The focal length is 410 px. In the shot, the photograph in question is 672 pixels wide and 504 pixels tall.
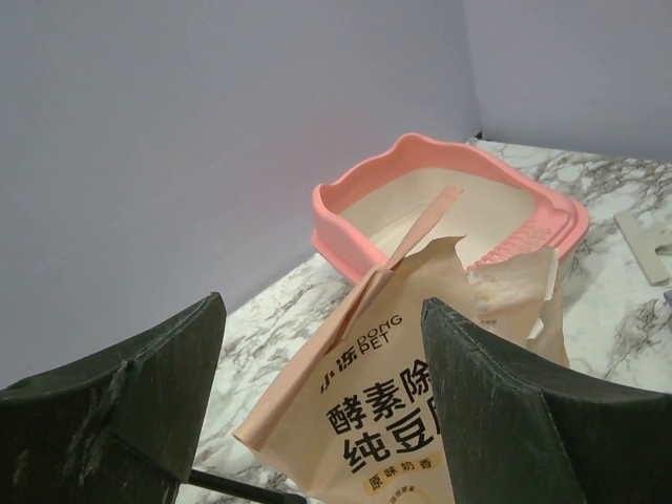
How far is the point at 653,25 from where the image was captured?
0.61 meters

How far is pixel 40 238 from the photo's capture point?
0.54 meters

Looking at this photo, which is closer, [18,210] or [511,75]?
[18,210]

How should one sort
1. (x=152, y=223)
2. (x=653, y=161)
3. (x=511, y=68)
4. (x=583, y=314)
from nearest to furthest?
1. (x=583, y=314)
2. (x=152, y=223)
3. (x=653, y=161)
4. (x=511, y=68)

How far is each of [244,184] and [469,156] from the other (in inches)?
14.17

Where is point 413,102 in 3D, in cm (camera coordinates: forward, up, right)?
(82.9, 31.3, 15.0)

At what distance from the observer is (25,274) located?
1.779 feet

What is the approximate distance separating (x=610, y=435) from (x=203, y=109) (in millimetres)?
646

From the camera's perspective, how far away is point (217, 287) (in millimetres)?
710

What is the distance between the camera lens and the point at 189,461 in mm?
118

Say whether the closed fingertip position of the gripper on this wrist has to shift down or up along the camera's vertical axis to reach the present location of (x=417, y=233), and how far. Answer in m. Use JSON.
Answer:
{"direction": "up", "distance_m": 0.032}

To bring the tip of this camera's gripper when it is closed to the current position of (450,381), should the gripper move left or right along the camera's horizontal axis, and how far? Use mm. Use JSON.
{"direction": "right", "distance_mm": 38}

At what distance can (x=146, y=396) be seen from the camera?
92 mm

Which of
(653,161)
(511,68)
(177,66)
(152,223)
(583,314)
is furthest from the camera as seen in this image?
(511,68)

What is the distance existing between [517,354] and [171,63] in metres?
0.61

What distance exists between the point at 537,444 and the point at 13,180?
24.74 inches

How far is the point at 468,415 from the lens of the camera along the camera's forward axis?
10.0 centimetres

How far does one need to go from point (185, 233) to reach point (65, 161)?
0.611 ft

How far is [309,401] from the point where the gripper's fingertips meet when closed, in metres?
0.11

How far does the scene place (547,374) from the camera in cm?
8.2

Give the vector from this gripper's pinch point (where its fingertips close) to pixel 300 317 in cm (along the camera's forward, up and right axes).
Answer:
(51.0, -7.8, -5.4)

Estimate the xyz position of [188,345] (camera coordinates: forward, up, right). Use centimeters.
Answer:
(11.6, -2.5, -4.3)

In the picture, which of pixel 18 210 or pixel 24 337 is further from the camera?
pixel 24 337

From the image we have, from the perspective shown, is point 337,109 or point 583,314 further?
point 337,109

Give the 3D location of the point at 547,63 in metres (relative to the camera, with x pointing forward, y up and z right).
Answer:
(0.763, 0.363, 0.392)

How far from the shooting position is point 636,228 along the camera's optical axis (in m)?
0.56

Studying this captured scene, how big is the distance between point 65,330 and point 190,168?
298 millimetres
